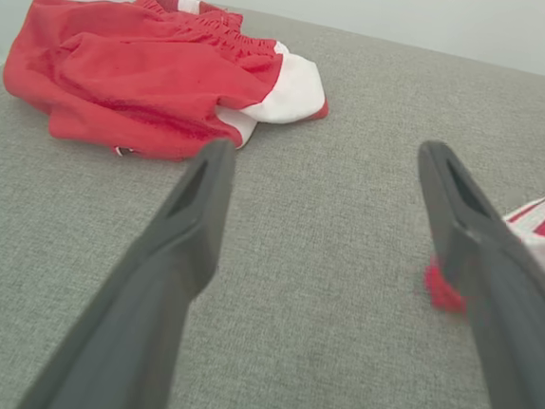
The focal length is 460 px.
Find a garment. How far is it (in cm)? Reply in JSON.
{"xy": [150, 80], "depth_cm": 27.6}
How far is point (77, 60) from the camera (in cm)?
28.3
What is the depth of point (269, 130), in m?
0.307
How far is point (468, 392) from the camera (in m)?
0.192
